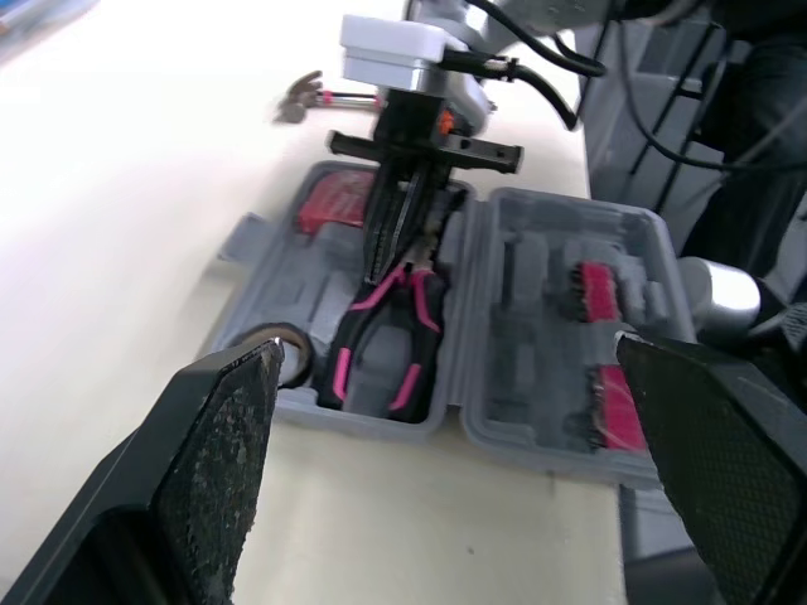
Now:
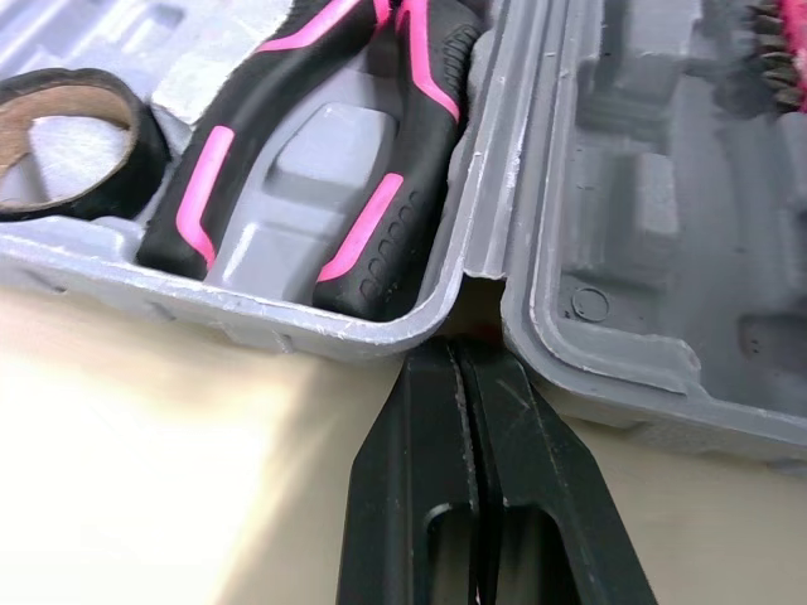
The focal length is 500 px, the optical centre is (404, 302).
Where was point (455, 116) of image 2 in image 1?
[438, 332]
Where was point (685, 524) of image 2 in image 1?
[538, 497]
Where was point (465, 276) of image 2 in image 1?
[447, 404]
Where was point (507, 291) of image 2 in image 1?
[462, 409]
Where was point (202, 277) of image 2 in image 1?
[342, 409]
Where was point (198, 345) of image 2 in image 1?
[338, 439]
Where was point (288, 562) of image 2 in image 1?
[386, 520]
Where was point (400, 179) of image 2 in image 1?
[419, 366]
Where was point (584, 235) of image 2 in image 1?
[495, 383]
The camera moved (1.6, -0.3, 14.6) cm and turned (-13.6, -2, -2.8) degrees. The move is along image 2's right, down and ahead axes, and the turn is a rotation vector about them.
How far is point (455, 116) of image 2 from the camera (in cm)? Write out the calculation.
Match in image 1: (438, 332)
Lens distortion: small
With the camera's turn undone = (438, 332) rotated by (13.6, 2, 2.8) degrees = (458, 214)
Shift in y = 214 - 116 = 98 px
Pixels from centre = 214 - 302 = -88 px
Depth = (focal length · move down - pixels from centre · move ahead) / shift = (500 · (-0.3) - (-88) · 14.6) / 98 = (-150 - (-1284.8)) / 98 = 1134.8 / 98 = 11.6 cm
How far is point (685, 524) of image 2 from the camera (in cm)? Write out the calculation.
Match in image 1: (538, 497)
Lens distortion: small
With the camera's turn undone = (538, 497) rotated by (13.6, 2, 2.8) degrees = (542, 377)
Shift in y = 377 - 524 = -147 px
Pixels from centre = 377 - 302 = 75 px
Depth = (focal length · move down - pixels from centre · move ahead) / shift = (500 · (-0.3) - 75 · 14.6) / (-147) = (-150 - 1095) / (-147) = -1245 / (-147) = 8.5 cm
